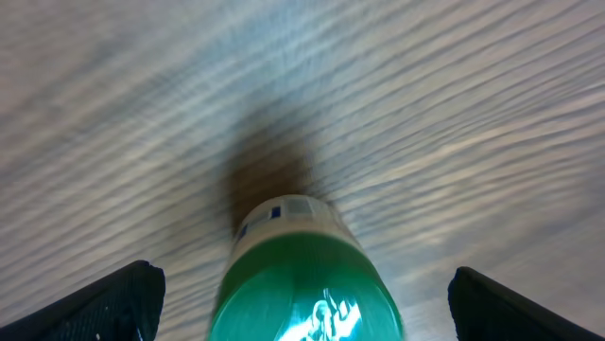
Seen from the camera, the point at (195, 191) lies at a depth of 6.8 inches.
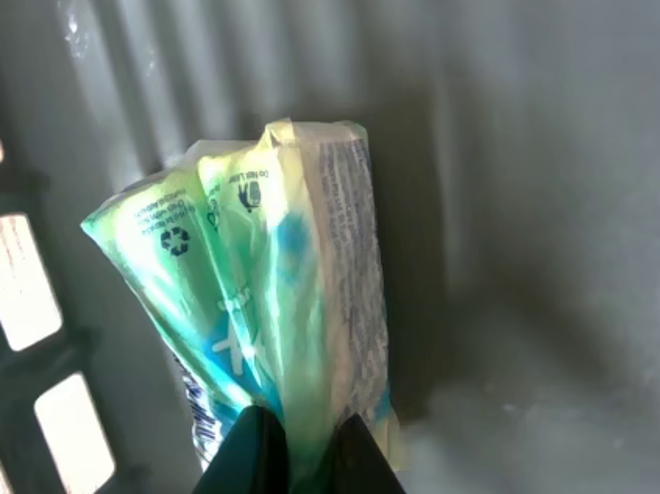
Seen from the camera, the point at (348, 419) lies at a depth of 3.4 inches.
